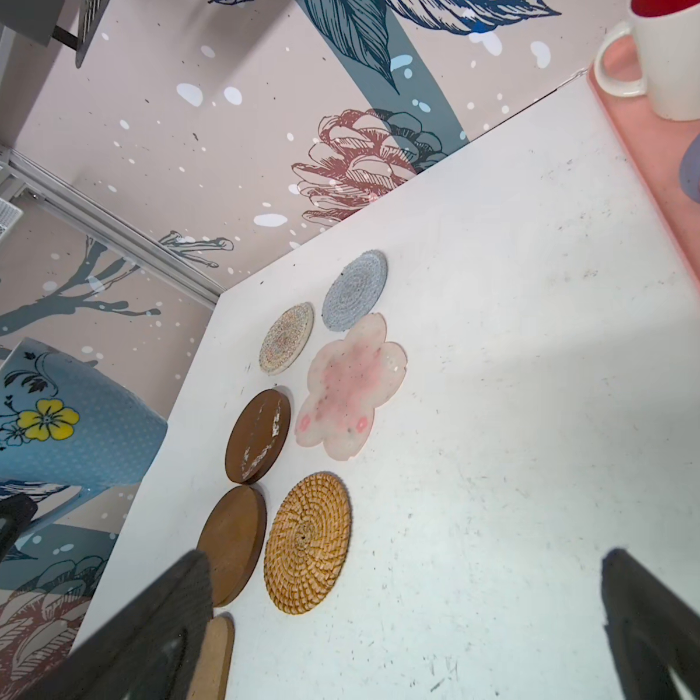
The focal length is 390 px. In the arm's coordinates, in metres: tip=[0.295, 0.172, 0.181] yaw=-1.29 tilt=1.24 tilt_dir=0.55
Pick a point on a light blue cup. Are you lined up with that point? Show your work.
Light blue cup: pixel (53, 418)
Spot straight below the gripper: (609, 626)
Offset right in the picture ≈ -0.245 m
Offset up in the picture ≈ 0.104 m
Picture right, in the arm's axes = (cos(yaw), sin(yaw)) = (cos(-1.29), sin(-1.29)) = (0.277, -0.961)
Picture up, in the arm's axes = (-sin(yaw), cos(yaw)) = (0.961, 0.277)
Move = offset right · picture right + offset up · picture up = -0.245 · (0.277, -0.961) + 0.104 · (0.961, 0.277) = (0.032, 0.264) m
Target = tip + move = (0.295, 0.172) + (0.032, 0.264) = (0.327, 0.436) m
Distance to move = √(0.032² + 0.264²) = 0.266 m
Lined up (within 0.02 m)? 0.266 ≥ 0.02, so no
